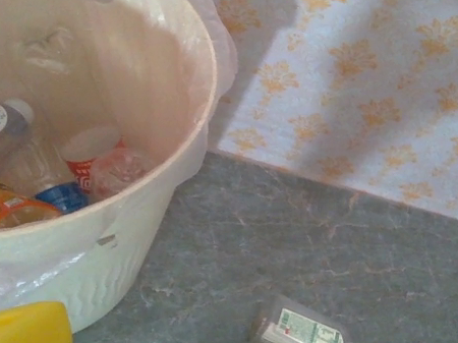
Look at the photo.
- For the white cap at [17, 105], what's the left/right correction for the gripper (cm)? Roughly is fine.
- Left by 24 cm.
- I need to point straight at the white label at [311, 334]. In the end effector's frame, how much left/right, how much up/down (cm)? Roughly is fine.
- Right by 5 cm, down by 28 cm.
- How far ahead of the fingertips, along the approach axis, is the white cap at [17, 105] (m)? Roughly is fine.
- Approx. 0.31 m.
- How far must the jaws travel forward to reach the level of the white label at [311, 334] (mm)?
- Approx. 239 mm.
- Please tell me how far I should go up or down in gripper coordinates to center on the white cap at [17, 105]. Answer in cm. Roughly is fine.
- Down by 5 cm.
